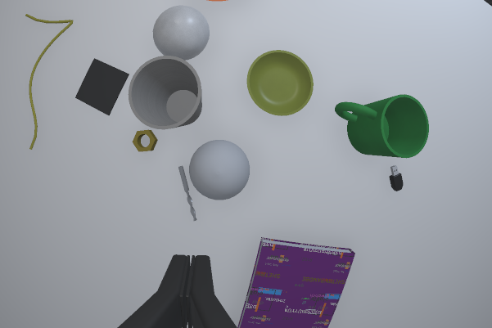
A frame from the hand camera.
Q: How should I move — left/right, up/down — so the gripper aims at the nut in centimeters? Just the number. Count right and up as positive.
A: [-8.8, +1.9]
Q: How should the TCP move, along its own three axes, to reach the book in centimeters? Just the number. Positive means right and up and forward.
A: [+10.7, -17.5, +19.1]
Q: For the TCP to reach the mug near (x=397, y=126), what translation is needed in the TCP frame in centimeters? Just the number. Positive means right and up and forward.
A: [+23.7, +3.9, +21.3]
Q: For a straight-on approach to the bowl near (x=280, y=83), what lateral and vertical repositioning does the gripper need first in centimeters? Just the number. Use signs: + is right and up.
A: [+8.6, +8.5]
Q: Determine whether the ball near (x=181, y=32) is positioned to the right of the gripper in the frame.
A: no
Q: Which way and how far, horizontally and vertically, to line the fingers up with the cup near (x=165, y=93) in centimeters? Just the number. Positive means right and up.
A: [-5.2, +7.2]
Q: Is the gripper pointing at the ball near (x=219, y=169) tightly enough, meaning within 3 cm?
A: yes
